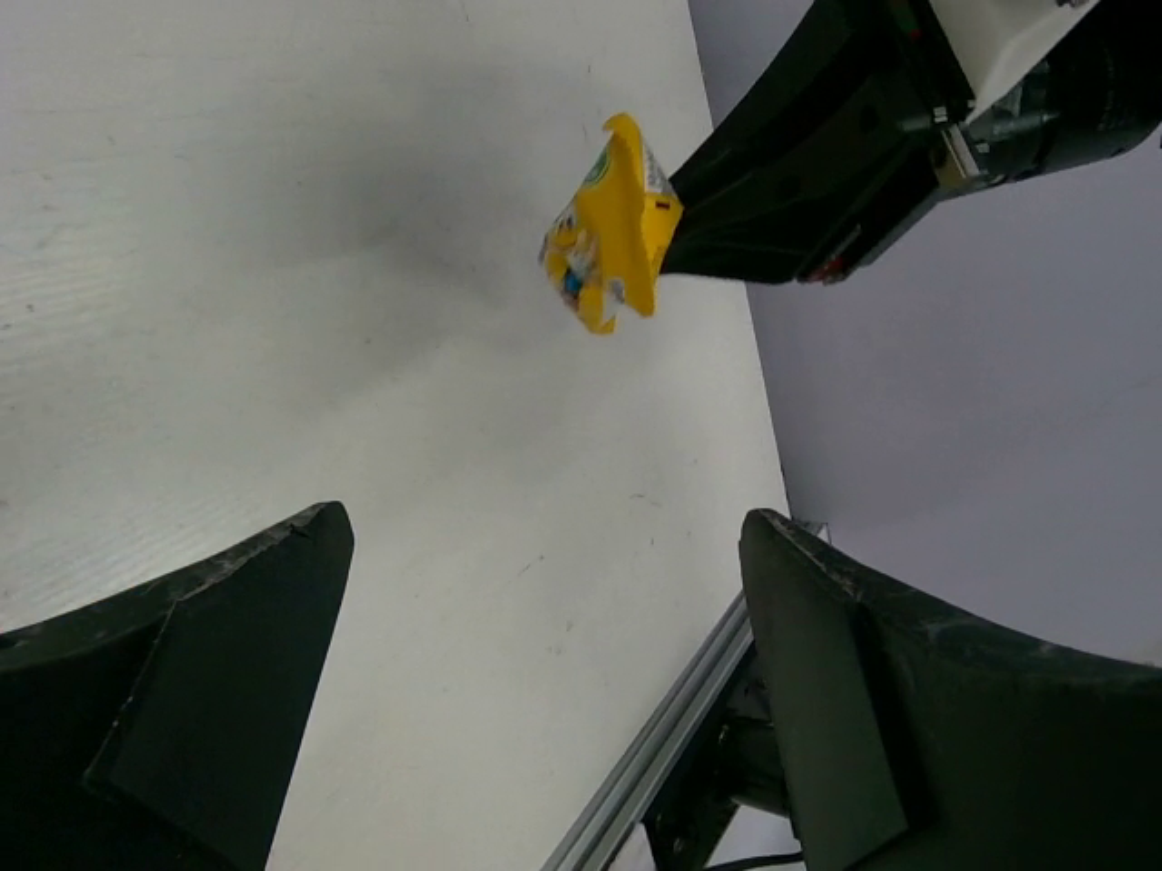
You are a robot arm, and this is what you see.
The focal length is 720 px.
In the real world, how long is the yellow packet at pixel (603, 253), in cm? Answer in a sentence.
I'd put the yellow packet at pixel (603, 253) at 6.1 cm.

